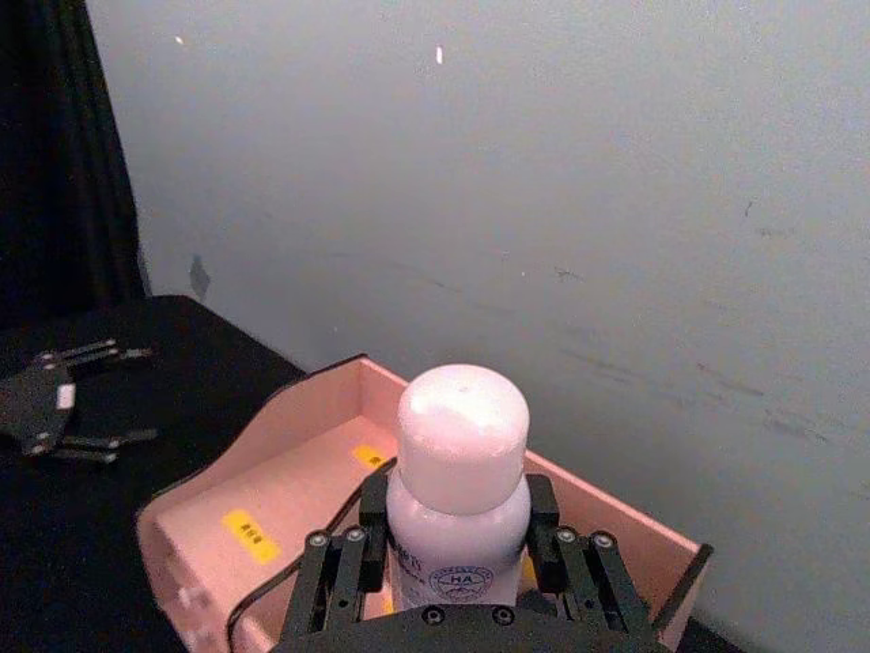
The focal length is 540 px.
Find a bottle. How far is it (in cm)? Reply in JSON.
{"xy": [457, 490], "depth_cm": 12.8}
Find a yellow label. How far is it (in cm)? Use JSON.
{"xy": [237, 520], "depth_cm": 34.2}
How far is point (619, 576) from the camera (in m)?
0.125
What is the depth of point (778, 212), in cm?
28.8
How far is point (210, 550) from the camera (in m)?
0.321
